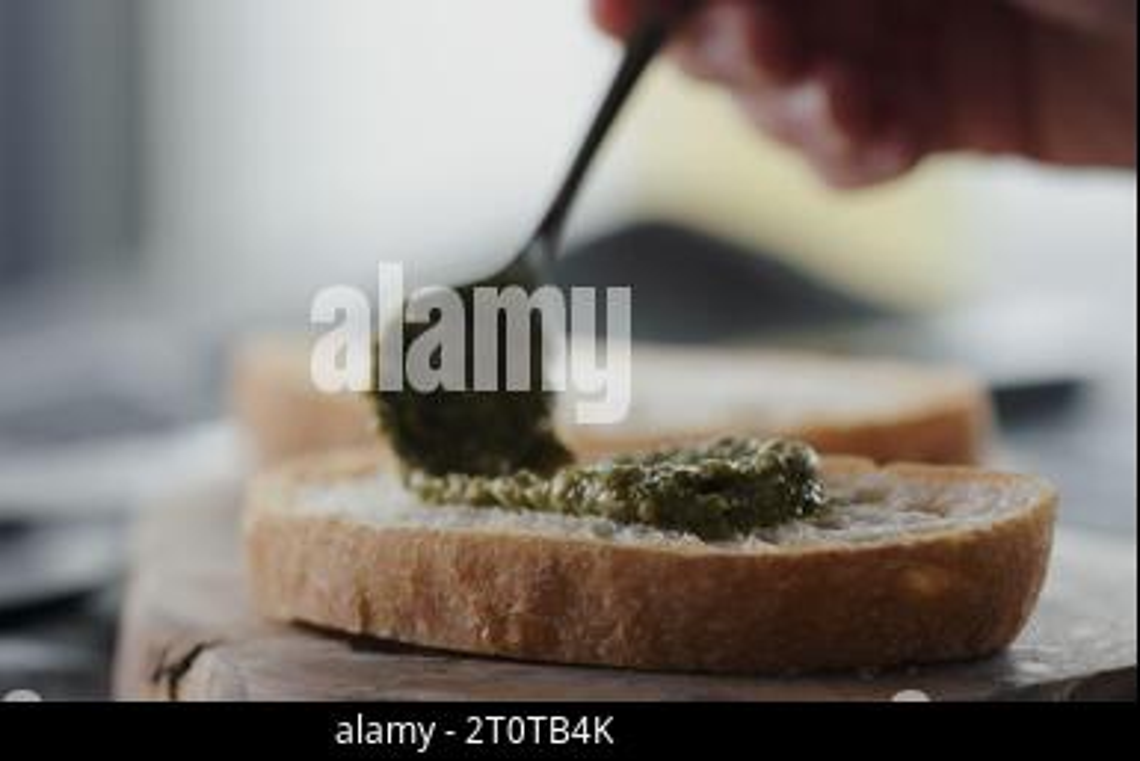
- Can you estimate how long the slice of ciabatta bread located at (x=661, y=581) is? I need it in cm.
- Around 11.3cm long.
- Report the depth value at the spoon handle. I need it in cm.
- Maybe 55.1cm.
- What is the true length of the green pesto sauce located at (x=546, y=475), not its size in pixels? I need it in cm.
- Approximately 6.6cm.
